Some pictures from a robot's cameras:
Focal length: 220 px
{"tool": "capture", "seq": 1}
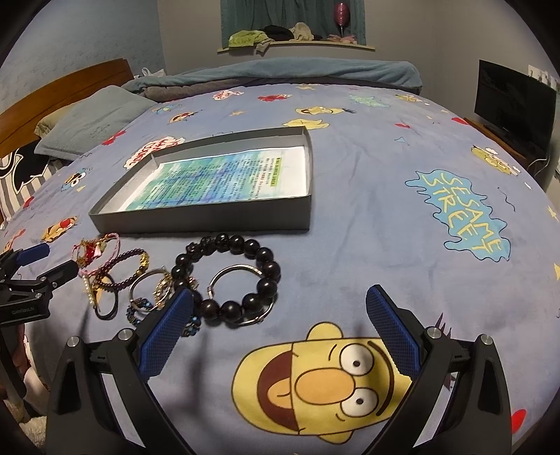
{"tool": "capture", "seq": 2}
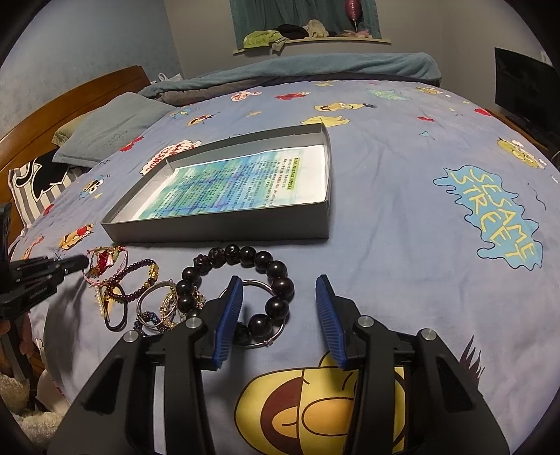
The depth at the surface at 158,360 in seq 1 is 6.4 centimetres.
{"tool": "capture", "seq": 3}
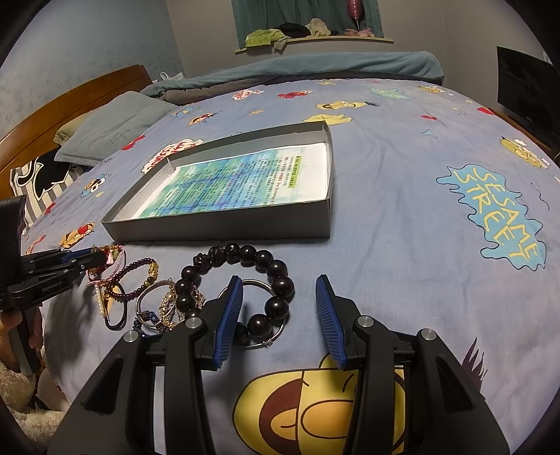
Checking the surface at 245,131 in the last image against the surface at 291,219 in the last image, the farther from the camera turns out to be the surface at 245,131 in the last image.
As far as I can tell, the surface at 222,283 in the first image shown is 16.2 centimetres from the camera.
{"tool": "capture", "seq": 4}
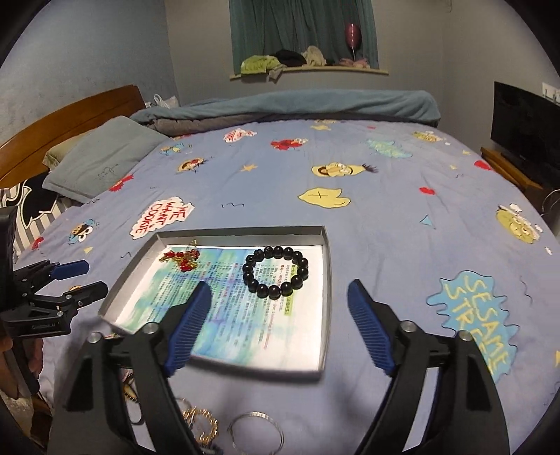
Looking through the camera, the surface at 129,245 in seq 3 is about 22.4 centimetres away.
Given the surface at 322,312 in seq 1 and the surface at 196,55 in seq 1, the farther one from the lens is the surface at 196,55 in seq 1.
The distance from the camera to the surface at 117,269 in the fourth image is 32.4 centimetres.
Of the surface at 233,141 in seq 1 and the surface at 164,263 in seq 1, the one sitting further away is the surface at 233,141 in seq 1.
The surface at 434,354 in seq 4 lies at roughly 5.4 centimetres from the camera.
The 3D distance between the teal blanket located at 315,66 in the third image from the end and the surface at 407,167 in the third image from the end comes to 101.5 centimetres.
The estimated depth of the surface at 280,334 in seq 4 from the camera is 20.7 centimetres.
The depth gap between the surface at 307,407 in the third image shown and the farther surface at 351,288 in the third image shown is 4.1 centimetres.
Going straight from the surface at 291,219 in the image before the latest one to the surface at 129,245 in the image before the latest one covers 20.8 centimetres.
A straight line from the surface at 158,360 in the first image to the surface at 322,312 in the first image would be 10.8 centimetres long.
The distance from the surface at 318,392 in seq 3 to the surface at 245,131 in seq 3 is 46.1 centimetres.
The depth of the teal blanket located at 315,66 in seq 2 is 87.7 centimetres.
